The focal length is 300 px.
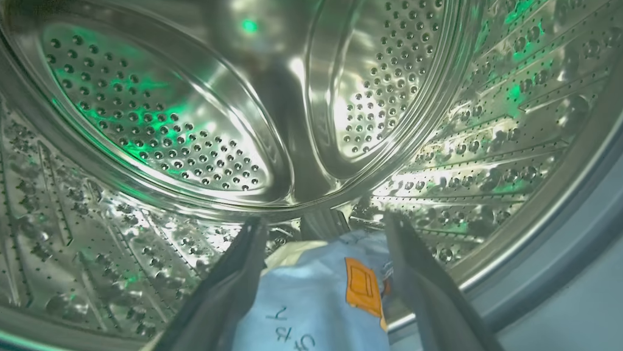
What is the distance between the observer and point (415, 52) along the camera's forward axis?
377 mm

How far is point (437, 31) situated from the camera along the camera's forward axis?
364mm

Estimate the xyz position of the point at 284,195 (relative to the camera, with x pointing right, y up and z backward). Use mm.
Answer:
(-41, -30, -459)

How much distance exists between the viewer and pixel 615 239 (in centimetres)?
11.4

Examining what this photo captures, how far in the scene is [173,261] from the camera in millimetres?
347

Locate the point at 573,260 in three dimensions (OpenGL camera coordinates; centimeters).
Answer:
(12.1, -4.0, -12.8)

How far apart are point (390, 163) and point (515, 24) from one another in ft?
0.727

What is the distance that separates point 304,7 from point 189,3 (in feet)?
0.380

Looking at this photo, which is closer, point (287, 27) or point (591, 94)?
point (591, 94)

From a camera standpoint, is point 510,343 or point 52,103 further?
point 52,103

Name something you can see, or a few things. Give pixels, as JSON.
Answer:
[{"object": "blue garment", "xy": [310, 323]}]

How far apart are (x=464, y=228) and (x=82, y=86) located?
0.451 metres

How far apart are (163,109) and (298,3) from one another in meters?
0.208

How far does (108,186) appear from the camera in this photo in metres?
0.373

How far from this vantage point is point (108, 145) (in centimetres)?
38.9

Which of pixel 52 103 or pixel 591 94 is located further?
pixel 52 103

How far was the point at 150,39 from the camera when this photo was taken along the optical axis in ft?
1.068

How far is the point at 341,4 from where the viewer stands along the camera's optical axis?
0.318 meters
